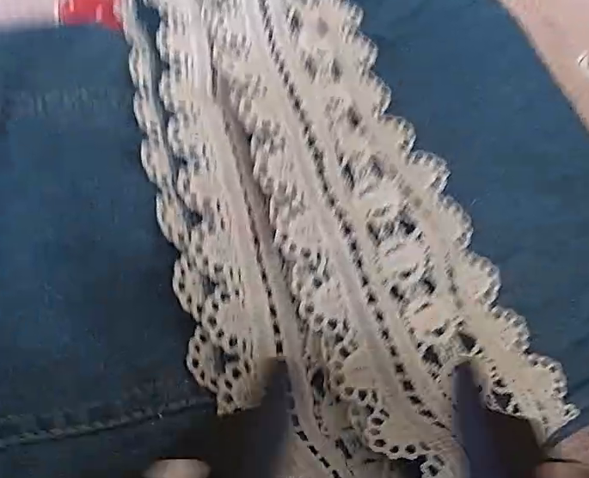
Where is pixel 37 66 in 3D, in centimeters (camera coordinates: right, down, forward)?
(-7.8, -5.1, 13.9)

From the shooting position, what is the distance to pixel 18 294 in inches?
4.14

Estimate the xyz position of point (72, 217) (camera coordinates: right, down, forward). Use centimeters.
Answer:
(-5.5, -0.5, 12.2)

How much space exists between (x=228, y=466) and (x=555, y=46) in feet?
1.07

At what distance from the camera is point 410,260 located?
0.15 m

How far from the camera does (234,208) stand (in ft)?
0.45

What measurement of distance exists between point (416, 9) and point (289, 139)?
109mm

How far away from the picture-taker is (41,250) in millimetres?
114

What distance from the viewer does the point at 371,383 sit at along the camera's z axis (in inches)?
4.98

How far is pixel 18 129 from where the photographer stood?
0.415 ft

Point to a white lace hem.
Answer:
(317, 233)

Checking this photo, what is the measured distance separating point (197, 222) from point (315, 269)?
0.107ft

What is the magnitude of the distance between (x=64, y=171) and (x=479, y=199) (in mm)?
132

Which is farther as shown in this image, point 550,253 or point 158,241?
point 550,253

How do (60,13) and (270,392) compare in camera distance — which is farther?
(60,13)

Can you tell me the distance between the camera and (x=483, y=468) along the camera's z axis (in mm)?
84

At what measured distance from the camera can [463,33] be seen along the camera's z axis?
220 mm

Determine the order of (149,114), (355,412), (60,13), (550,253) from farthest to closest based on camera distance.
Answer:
(60,13)
(550,253)
(149,114)
(355,412)
